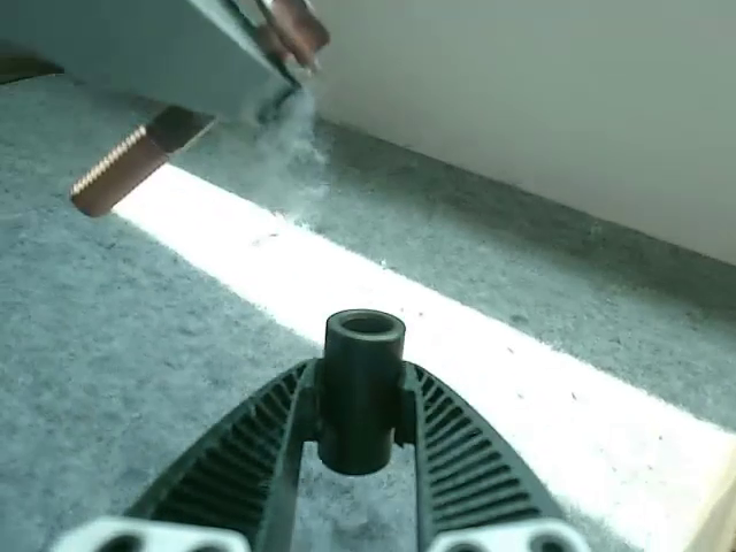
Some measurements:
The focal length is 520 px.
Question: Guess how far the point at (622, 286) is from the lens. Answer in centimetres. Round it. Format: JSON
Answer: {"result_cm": 37}

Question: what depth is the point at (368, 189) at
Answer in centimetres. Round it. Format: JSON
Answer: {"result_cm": 45}

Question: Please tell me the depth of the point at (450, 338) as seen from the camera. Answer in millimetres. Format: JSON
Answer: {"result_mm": 312}

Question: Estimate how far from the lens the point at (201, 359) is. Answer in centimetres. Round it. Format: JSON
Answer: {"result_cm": 28}

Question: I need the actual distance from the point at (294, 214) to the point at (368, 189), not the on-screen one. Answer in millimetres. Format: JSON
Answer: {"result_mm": 78}

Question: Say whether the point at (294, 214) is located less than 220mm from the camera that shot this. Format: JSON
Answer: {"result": false}

